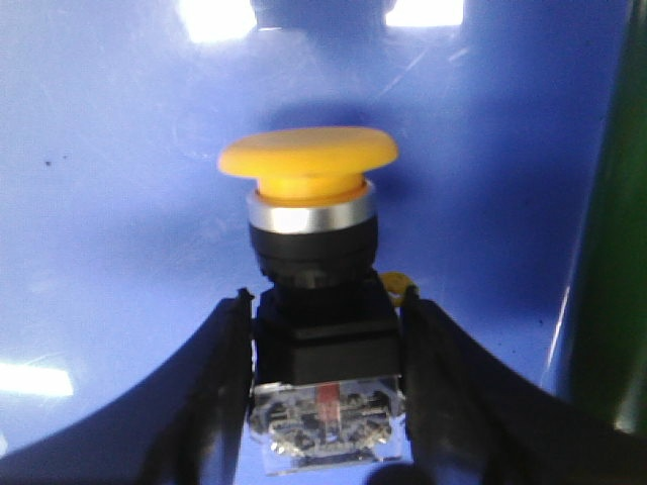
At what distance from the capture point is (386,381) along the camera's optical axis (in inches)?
4.47

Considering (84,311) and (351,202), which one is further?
(84,311)

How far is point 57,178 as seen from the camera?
144 millimetres

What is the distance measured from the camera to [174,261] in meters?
0.155

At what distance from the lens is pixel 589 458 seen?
63 mm

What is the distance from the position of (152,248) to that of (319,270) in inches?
2.78

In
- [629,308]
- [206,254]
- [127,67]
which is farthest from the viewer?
[206,254]

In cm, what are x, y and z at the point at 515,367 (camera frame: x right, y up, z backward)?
(6.5, -5.0, -16.9)

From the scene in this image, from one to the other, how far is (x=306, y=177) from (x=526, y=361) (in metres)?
0.111

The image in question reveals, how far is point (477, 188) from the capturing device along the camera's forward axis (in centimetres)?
14.0

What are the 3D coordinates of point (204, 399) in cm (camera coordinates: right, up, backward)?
(-2.0, -3.0, -8.2)

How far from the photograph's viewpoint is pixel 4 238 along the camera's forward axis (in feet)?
0.501

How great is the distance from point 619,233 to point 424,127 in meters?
0.052

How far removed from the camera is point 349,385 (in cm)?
11.4

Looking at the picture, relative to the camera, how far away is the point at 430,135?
13.4 centimetres

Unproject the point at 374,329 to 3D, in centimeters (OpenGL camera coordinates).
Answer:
(1.1, -2.4, -10.9)

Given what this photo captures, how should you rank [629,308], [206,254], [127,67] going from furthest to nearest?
[206,254] → [127,67] → [629,308]

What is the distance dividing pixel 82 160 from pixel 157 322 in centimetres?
5.8

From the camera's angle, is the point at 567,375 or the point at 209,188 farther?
the point at 209,188

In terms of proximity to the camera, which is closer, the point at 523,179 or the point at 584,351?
the point at 584,351

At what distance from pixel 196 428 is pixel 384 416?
0.052 meters

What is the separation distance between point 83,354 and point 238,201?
0.082 m

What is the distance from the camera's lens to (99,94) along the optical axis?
0.437ft
